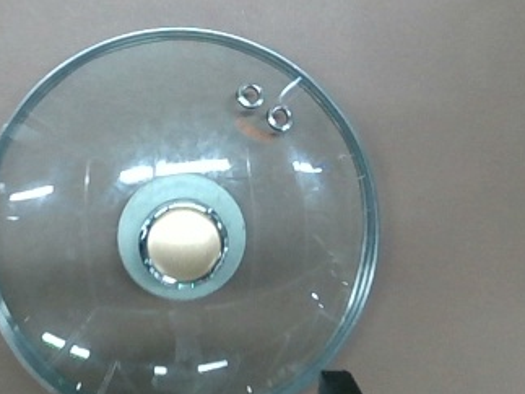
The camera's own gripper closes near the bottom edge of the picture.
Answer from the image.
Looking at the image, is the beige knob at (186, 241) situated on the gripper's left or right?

Right.

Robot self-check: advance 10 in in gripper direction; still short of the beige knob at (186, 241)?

No.

